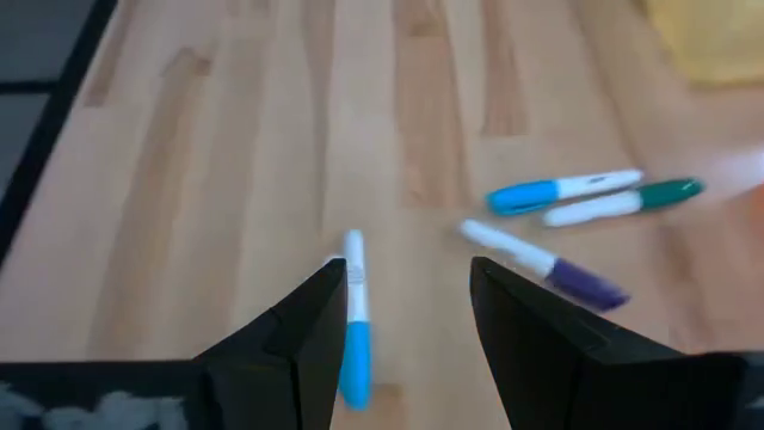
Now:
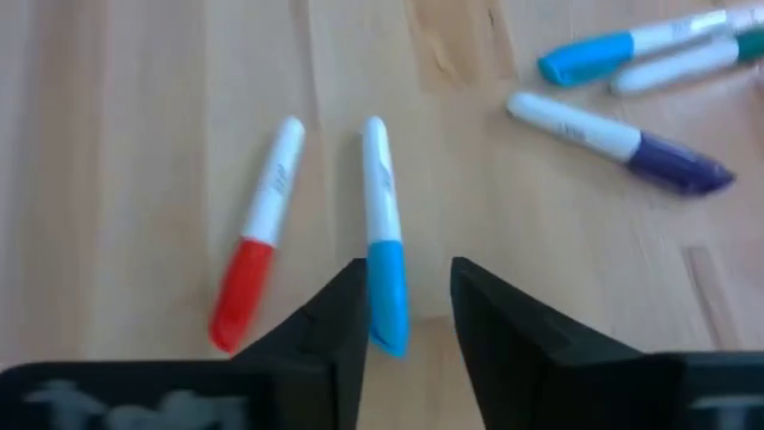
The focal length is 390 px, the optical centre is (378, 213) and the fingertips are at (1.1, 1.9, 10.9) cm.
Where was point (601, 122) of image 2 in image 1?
[527, 247]
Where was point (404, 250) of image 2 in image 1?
[370, 329]
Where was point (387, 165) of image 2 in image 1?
[360, 265]
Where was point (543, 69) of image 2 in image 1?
[490, 202]
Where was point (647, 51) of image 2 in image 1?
[569, 196]
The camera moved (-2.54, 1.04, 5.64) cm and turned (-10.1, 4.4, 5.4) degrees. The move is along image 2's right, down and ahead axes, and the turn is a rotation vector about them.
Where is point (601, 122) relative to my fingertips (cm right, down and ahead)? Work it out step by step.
Same point in image 1: (527, 247)
Lens distortion: small
Without the rotation = (527, 247) rotated by (10.1, -4.4, -5.4) degrees = (493, 166)
Parallax in x = 493 − 601 = -108 px
Pixels from centre = 493 − 378 = 115 px
Depth = (focal length × move right − pixels from centre × move ahead) ÷ parallax = (390 × (-2.54) − 115 × 5.64) ÷ (-108) = (-990.6 − 648.6) ÷ (-108) = -1639.2 ÷ (-108) = 15.2 cm
Right of the camera = (x − centre x) × depth ÷ focal length = (601 − 378) × 15.2 ÷ 390 = 8.7 cm
Down from the camera = (y − centre y) × depth ÷ focal length = (122 − 213) × 15.2 ÷ 390 = -3.5 cm
From the fingertips = (right, down, depth) − fingertips = (8.7, -3.5, 15.2) − (1.1, 1.9, 10.9) = (7.6, -5.4, 4.3) cm
Would the fingertips close on that exact spot? no
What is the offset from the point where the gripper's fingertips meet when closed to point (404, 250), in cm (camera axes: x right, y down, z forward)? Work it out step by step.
Same point in image 1: (370, 329)
Lens distortion: small
Without the rotation = (370, 329) rotated by (10.1, -4.4, -5.4) degrees = (348, 259)
Parallax in x = 348 − 404 = -56 px
Pixels from centre = 348 − 378 = -30 px
Depth = (focal length × move right − pixels from centre × move ahead) ÷ parallax = (390 × (-2.54) − (-30) × 5.64) ÷ (-56) = (-990.6 − (-169.2)) ÷ (-56) = -821.4 ÷ (-56) = 14.7 cm
Right of the camera = (x − centre x) × depth ÷ focal length = (404 − 378) × 14.7 ÷ 390 = 1.0 cm
Down from the camera = (y − centre y) × depth ÷ focal length = (250 − 213) × 14.7 ÷ 390 = 1.4 cm
From the fingertips = (right, down, depth) − fingertips = (1.0, 1.4, 14.7) − (1.1, 1.9, 10.9) = (-0.1, -0.5, 3.8) cm
Would the fingertips close on that exact spot? no
